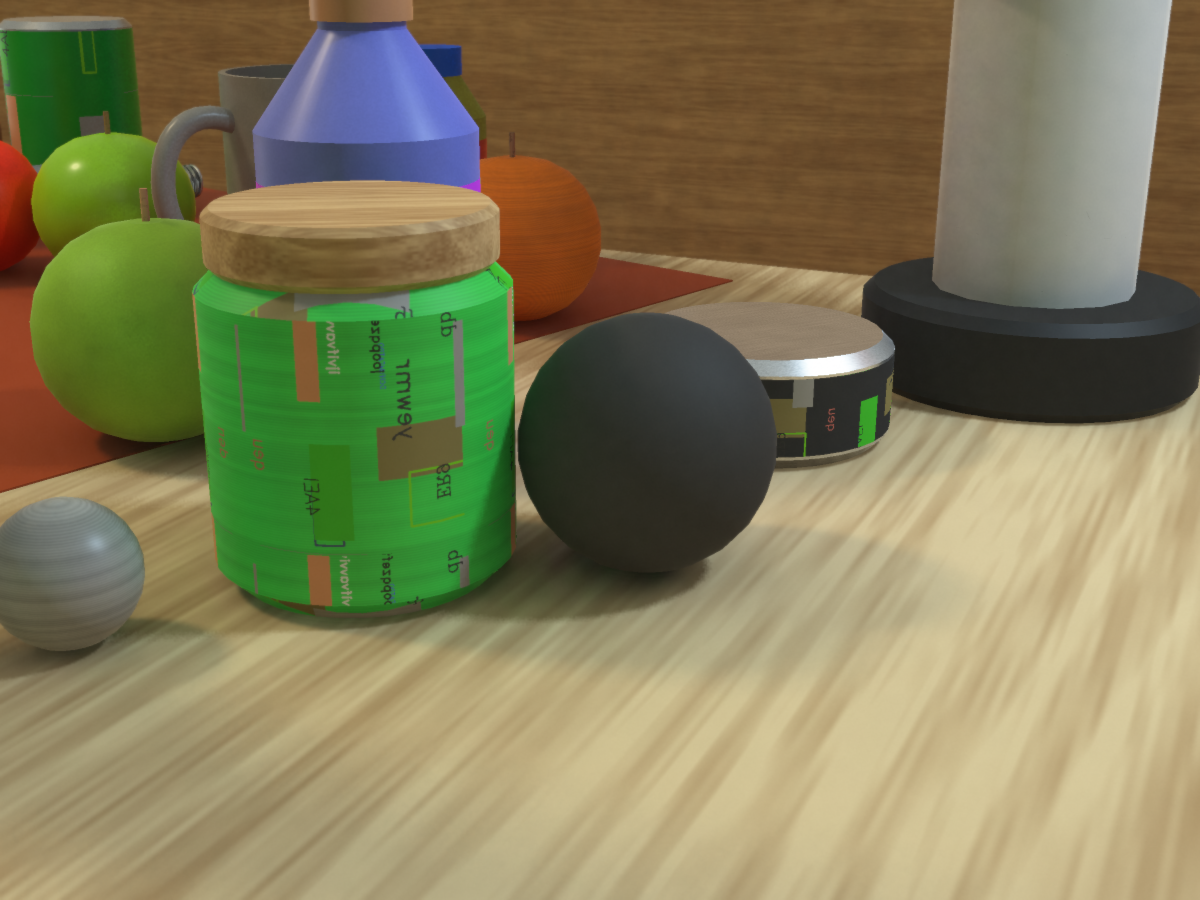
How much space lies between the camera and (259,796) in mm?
284

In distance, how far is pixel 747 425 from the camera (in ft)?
1.17

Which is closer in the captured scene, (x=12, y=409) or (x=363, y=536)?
(x=363, y=536)

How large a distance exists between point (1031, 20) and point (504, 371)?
243 millimetres

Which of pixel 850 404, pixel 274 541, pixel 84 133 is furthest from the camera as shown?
pixel 84 133

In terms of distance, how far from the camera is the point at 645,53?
11.177 ft

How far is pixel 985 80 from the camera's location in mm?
505

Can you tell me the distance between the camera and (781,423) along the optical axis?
1.485ft

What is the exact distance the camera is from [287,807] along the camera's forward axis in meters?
0.28

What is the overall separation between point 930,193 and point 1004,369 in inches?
114.19

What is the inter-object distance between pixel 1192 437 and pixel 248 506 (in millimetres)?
316

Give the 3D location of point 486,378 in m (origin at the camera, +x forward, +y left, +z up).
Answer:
(0.353, 0.027, 0.017)

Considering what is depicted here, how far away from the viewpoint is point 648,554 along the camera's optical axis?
1.188 ft

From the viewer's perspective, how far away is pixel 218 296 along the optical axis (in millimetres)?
342

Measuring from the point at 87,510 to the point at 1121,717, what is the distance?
232mm

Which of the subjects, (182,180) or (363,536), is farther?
(182,180)

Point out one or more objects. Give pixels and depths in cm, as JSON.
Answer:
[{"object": "jar", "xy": [357, 394], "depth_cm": 33.4}]

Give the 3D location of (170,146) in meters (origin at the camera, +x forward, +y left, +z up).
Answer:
(0.619, 0.180, 0.127)
